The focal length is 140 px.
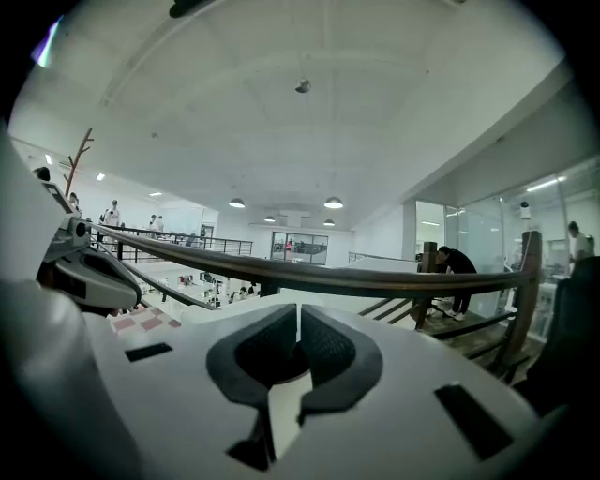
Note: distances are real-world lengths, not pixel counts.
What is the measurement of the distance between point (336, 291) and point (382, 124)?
333.5cm

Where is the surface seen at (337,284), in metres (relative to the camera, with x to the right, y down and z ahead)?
(0.105, 0.137, 0.386)

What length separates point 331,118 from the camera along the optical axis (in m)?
2.300

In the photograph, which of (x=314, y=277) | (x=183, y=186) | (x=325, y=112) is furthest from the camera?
(x=183, y=186)

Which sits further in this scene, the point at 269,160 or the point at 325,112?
the point at 269,160

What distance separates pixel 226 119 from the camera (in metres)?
2.320

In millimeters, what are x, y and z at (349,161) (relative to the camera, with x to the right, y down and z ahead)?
(1299, -2044, 3471)

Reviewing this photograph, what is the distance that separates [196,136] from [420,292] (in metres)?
4.621

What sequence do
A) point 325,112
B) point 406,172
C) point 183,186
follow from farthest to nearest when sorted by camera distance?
point 183,186 > point 325,112 > point 406,172

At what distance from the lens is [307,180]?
4.605 meters

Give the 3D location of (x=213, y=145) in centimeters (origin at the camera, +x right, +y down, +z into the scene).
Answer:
(-236.3, -244.6, 304.1)

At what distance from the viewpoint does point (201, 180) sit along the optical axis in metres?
4.081

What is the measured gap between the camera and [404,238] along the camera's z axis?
8.411ft

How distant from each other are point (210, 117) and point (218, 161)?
5.359 ft

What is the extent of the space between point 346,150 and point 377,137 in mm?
815

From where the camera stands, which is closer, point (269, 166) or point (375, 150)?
point (375, 150)

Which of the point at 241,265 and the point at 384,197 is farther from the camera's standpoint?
the point at 384,197

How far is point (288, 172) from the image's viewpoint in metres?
4.231

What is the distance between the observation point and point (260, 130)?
272.2 centimetres

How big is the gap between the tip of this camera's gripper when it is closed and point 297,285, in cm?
31.5

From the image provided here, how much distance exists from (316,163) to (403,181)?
2.451 m

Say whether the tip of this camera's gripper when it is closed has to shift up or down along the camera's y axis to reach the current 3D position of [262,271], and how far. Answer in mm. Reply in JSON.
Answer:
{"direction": "down", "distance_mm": 54}

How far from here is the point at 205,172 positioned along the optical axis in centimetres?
387.5

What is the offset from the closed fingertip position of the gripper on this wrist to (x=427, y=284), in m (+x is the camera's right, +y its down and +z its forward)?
(0.407, 0.098, 0.238)

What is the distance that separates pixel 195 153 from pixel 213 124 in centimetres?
124.3

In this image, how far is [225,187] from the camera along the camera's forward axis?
15.967 feet

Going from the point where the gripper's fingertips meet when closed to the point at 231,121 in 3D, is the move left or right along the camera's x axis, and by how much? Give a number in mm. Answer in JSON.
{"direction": "left", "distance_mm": 1529}
